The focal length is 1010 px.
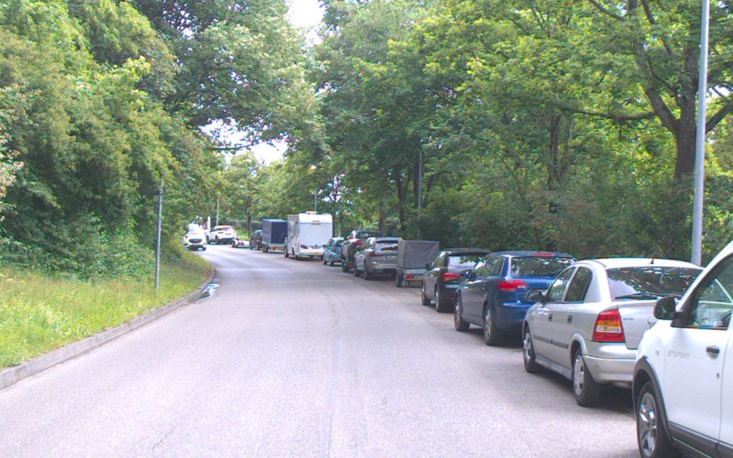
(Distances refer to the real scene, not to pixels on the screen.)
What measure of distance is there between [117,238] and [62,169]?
4681 mm

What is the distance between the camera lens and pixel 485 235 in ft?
104

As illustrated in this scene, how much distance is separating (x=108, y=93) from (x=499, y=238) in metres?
14.1

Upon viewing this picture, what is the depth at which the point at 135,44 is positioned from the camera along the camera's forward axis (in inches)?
1003

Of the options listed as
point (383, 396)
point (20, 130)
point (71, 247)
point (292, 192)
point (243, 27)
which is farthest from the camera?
point (292, 192)

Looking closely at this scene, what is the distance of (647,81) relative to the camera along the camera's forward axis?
16.5m

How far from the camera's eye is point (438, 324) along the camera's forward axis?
19.6 metres

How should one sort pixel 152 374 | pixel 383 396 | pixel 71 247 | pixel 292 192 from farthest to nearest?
pixel 292 192 > pixel 71 247 > pixel 152 374 > pixel 383 396

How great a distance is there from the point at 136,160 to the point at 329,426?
15.9 m

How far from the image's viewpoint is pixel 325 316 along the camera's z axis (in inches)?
855

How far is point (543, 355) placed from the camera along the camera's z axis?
40.1ft

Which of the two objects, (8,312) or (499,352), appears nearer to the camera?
(8,312)

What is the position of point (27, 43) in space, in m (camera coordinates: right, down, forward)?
(-6.36, -3.32, 19.21)

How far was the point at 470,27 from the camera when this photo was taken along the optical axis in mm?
26176

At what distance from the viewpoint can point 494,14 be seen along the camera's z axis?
18809mm

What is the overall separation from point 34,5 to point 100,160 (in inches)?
137

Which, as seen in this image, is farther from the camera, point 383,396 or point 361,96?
point 361,96

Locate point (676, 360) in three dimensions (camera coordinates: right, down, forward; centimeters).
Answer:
(210, 85, 680)

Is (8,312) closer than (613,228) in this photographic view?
Yes

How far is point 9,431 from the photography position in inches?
337

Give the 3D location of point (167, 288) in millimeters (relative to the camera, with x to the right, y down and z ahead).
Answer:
(-5256, 1506, 26819)

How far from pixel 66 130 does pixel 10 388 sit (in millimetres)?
9023

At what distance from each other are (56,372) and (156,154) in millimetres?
12613
